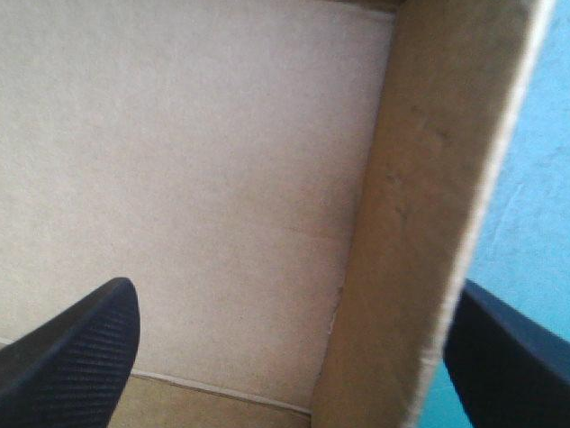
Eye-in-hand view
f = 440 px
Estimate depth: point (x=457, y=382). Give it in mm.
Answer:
115 mm from the camera.
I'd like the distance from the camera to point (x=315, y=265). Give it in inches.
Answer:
It's roughly 8.0 in from the lens.
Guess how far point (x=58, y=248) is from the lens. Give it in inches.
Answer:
Its depth is about 8.4 in.
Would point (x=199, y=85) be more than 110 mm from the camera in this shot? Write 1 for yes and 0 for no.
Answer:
1
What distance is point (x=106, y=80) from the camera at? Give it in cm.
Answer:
19.1 cm or so.
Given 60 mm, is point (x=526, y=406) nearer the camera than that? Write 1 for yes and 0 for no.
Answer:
0
